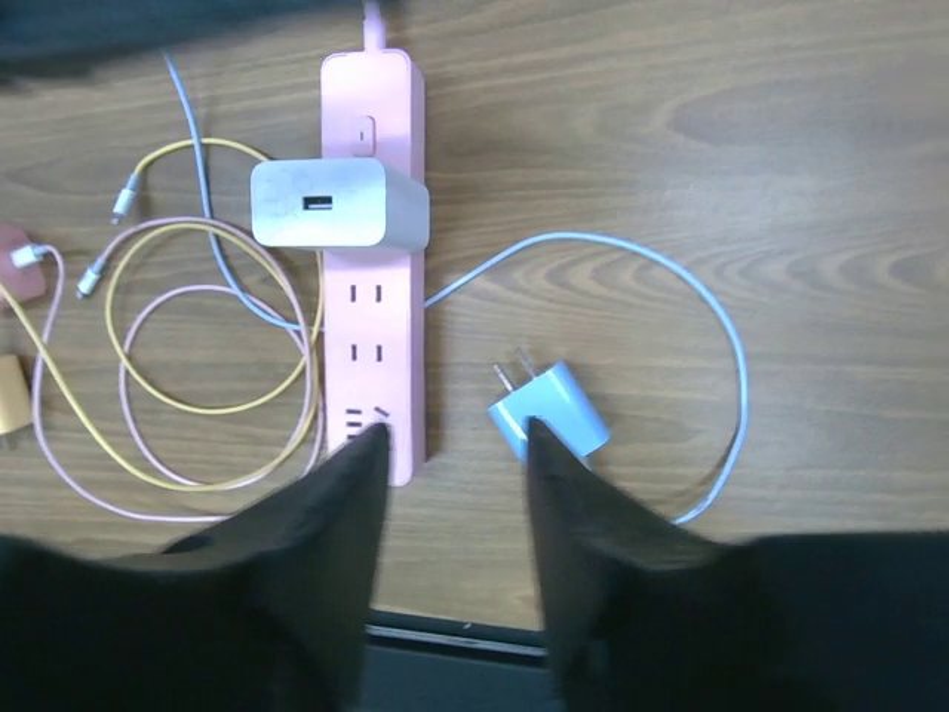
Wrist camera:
Q1. Does the white plug at [312, 203] fit in 3 in of space side to side? Return a boolean.
A1. True

Q2. Tell me how long the white plug at [312, 203] is, end to end. Round it.
A2. ~3 in.

Q3. Okay, the white plug at [312, 203] versus the long pink power strip: which one's closer to the camera?
A3. The white plug.

Q4. Between the white plug at [312, 203] and the long pink power strip at [374, 88], how far is it? Round it.
A4. ~3 in.

